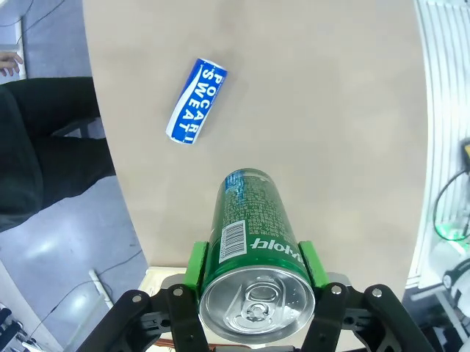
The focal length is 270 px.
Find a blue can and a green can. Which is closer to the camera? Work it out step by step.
Blue can: pixel (206, 78), depth ≈ 36.3 cm
Green can: pixel (258, 298), depth ≈ 10.6 cm
Compare the depths: 10.6 < 36.3
Closer: green can
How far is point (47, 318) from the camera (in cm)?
226.2
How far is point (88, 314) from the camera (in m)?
1.816
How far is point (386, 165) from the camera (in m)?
0.423
